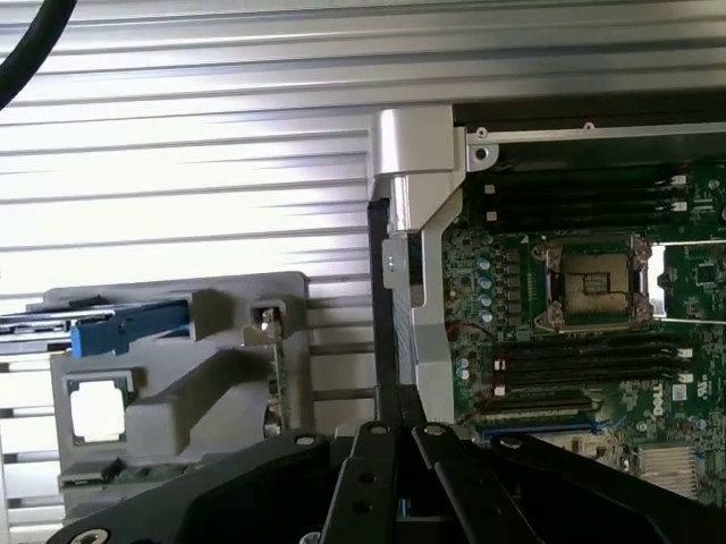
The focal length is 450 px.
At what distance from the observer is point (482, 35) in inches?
14.25

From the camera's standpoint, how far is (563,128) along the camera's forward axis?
8.05 inches

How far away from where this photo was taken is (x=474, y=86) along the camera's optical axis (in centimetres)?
36.5

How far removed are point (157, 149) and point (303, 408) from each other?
0.819 ft

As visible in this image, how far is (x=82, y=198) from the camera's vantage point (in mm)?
372

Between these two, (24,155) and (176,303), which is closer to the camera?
(176,303)

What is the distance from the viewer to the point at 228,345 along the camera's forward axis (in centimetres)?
37.0

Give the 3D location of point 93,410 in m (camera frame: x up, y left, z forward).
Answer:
(-0.107, 0.215, 0.355)

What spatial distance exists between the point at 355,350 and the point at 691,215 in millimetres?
292

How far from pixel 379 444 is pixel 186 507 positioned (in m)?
0.043

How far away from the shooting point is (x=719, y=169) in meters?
0.351

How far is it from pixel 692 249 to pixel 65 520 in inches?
21.45

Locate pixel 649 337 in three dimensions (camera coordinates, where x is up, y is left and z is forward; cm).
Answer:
(-4.8, -23.1, 35.6)

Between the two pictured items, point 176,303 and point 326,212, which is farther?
point 326,212

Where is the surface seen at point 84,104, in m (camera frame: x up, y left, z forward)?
(0.144, 0.231, 0.367)

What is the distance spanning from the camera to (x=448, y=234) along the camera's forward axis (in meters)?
0.354

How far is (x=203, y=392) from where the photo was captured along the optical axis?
285 mm

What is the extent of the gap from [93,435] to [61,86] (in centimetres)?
28.9

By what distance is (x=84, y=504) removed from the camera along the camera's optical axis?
1.202 ft

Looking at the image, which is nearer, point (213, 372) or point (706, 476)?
point (213, 372)

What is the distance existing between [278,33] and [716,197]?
37.7 centimetres

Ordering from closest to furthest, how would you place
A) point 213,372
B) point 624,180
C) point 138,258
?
point 213,372, point 624,180, point 138,258

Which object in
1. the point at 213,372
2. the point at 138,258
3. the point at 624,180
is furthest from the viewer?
the point at 138,258
